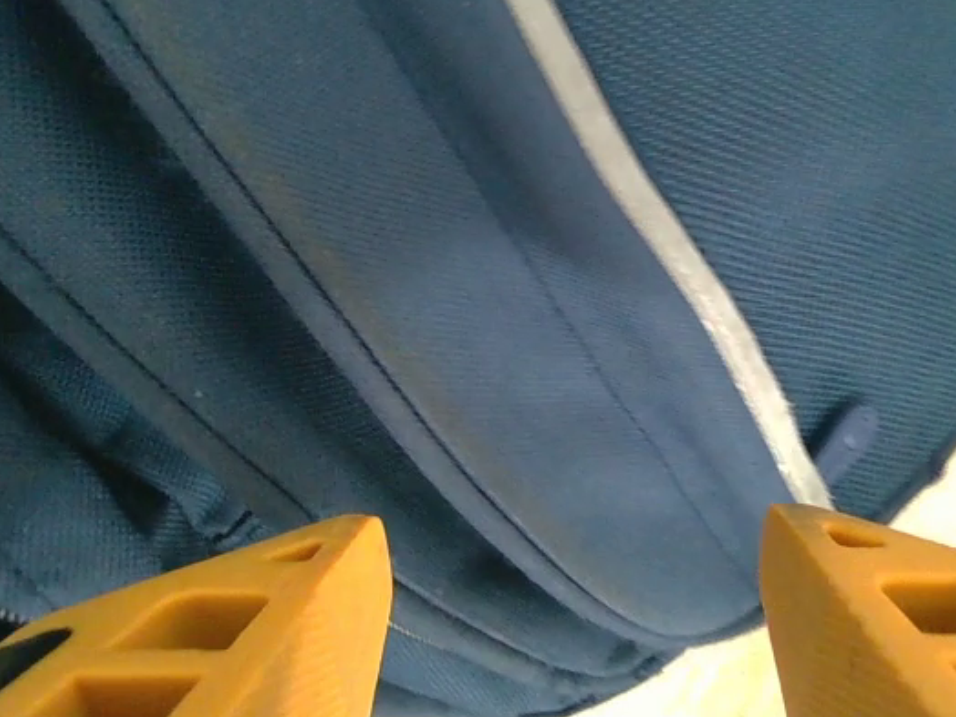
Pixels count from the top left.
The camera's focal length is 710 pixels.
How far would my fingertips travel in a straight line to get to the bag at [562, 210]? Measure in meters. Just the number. 0.051
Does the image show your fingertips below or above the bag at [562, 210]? below
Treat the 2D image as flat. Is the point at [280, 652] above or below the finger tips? below
